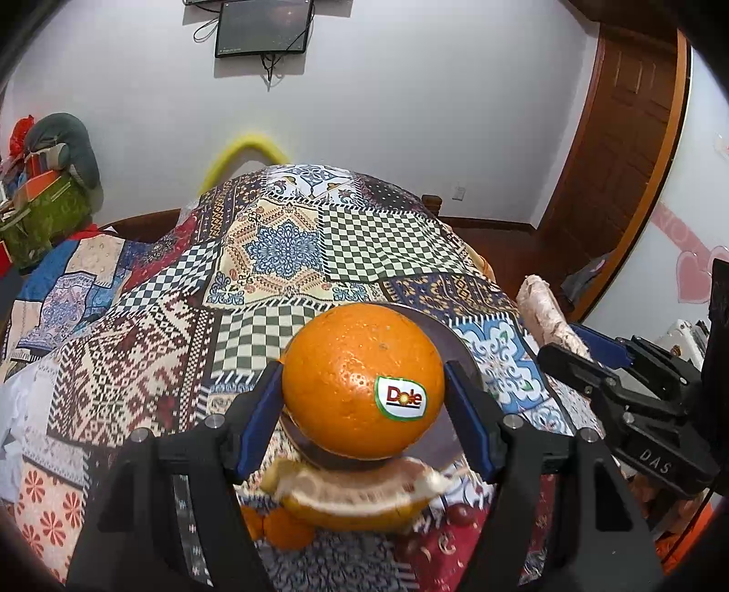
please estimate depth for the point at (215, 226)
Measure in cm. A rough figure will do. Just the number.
45
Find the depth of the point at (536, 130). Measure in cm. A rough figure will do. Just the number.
139
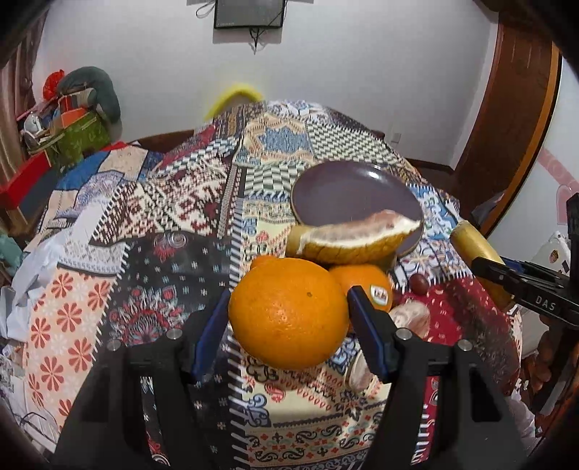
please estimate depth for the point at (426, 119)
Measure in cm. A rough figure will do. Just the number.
146
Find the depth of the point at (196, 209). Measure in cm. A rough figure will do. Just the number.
25
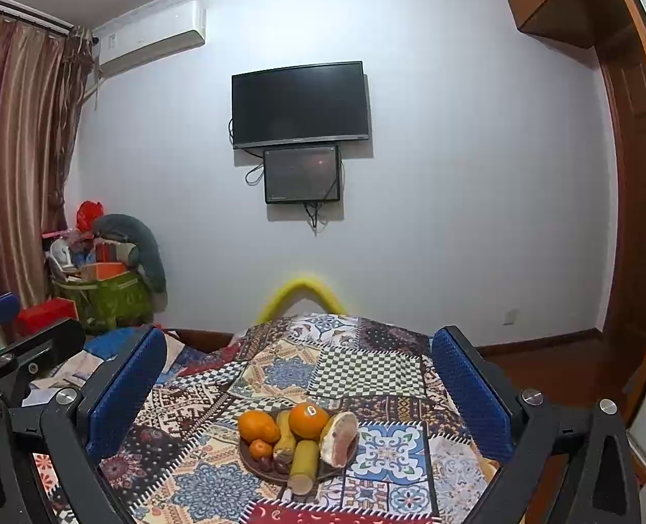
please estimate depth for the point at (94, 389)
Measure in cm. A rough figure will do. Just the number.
7
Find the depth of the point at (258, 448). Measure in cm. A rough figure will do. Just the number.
42
